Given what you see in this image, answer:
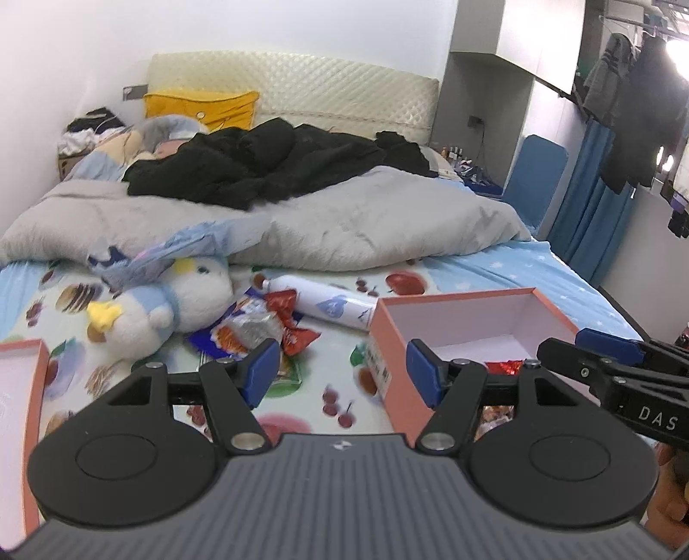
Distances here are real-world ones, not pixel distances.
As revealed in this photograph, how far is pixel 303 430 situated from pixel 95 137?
1.74m

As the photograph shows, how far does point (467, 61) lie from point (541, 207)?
3.622 feet

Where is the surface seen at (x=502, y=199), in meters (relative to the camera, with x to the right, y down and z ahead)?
(1.037, -0.460, 1.894)

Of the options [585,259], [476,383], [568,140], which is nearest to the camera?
[476,383]

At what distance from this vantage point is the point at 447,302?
19.05 inches

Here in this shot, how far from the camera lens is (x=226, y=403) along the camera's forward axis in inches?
2.89

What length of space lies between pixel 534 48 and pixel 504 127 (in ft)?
2.01

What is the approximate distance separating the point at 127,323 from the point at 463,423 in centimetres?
43.0

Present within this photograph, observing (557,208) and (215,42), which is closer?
(215,42)

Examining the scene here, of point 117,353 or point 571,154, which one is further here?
point 571,154

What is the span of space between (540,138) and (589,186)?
76.2cm

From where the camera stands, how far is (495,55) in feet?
4.45

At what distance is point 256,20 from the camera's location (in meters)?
1.42

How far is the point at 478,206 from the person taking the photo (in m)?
0.84

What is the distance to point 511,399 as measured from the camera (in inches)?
3.37

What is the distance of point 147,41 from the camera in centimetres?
128.8

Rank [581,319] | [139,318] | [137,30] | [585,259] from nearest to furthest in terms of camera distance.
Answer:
1. [139,318]
2. [581,319]
3. [137,30]
4. [585,259]

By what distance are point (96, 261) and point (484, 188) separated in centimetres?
201.2

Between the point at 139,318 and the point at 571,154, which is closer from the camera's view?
the point at 139,318

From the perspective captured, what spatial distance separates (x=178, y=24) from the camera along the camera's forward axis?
1.29 meters

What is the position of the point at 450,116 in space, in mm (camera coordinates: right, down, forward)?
(737, -1060, 1968)

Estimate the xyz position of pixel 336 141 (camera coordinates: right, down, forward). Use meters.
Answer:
(-0.025, -0.422, 1.005)

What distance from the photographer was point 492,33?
1.31m
